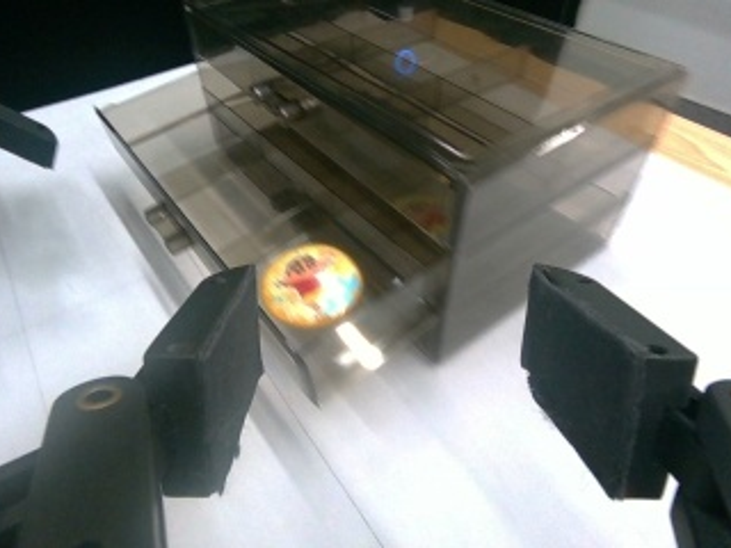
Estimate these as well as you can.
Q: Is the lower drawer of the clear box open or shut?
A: The lower drawer is pulled open.
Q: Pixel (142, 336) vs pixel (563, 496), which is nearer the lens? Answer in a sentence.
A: I'd say pixel (563, 496).
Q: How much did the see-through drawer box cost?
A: I can't tell its price from the photo.
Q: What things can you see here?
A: A transparent drawer box, a round colourful disc, dark gripper fingers and a white tabletop.
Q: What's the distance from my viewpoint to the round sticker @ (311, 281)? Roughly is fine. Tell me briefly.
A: Close to 0.21 meters.
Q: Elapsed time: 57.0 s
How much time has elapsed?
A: 57.0 seconds
